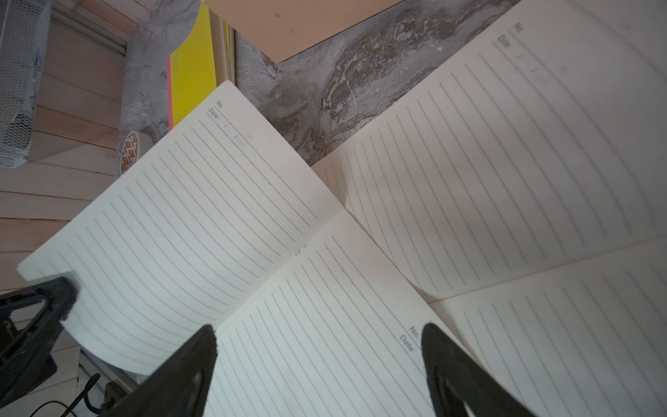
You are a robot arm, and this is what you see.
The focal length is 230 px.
(1) Farther one, the point at (112,115) or the point at (409,297)? Use a full sentence.
Solution: Between the point at (112,115) and the point at (409,297), the one lying at greater depth is the point at (112,115).
(2) How far back from the lens is the point at (54,202)? Use a full sentence.
Solution: From the lens, the point at (54,202) is about 52.4 cm away.
(3) Next, the distance between the point at (142,398) and the point at (112,115). Use a full sentence.
Solution: The direct distance between the point at (142,398) and the point at (112,115) works out to 80.2 cm.
(4) Depth estimate for the point at (364,201), please. Use a full sentence.
Solution: Seen from the camera, the point at (364,201) lies at a depth of 19.4 cm.
(5) The point at (419,40) is how far from the camera? Use a full sentence.
Solution: The point at (419,40) lies at roughly 18.5 cm from the camera.
(6) what depth is the point at (398,122) at
Use a full sentence.
Solution: The distance from the camera to the point at (398,122) is 18.7 cm.
(7) What's the range from the camera to the point at (142,398)? Use a full sentence.
Solution: The distance between the lens and the point at (142,398) is 6.1 cm.
